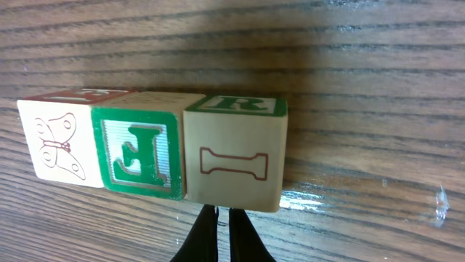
> How far away is the cube seen at (235, 124) from the hand's fingertips? Round it.
5 cm
> Tell me the sideways offset of the butterfly block seen at (55, 112) relative to the end effector. Round it.
6 cm left
> Teleop check: in the wrist view, should I jog up or down to line up with the butterfly block seen at (55, 112), and how far? Round it.
4 cm up
